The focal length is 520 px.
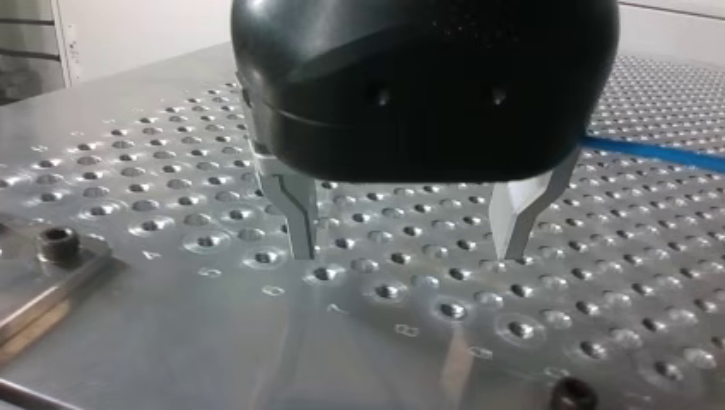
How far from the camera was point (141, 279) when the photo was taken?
0.482ft

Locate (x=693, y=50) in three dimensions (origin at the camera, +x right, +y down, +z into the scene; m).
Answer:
(0.653, -0.344, 1.046)

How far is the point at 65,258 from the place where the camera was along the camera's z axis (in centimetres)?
14.2

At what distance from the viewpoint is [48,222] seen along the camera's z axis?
0.540ft

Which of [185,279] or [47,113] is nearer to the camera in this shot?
[185,279]

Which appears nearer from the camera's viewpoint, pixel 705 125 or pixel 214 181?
pixel 214 181

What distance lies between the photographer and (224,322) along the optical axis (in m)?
0.136

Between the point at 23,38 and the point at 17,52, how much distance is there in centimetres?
5.1

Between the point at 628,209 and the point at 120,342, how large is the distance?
0.687ft

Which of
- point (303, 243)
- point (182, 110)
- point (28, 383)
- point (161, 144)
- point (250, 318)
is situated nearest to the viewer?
point (28, 383)

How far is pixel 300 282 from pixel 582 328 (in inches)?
3.33

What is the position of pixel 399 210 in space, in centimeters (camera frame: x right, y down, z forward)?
(1.2, -0.4, 20.4)

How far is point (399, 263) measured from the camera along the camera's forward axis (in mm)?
171

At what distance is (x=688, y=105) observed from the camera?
435 mm

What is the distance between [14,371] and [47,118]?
0.538 ft

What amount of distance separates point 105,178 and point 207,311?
9.0 centimetres

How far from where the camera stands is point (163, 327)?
0.433 ft

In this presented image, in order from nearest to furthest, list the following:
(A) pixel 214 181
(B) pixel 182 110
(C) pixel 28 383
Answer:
(C) pixel 28 383
(A) pixel 214 181
(B) pixel 182 110

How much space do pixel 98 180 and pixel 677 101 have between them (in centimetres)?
44.9

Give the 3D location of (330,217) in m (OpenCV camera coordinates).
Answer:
(-0.014, -0.001, 0.192)

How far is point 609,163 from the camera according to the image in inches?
11.15

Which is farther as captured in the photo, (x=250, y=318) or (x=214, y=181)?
(x=214, y=181)

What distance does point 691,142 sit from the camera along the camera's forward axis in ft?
1.109
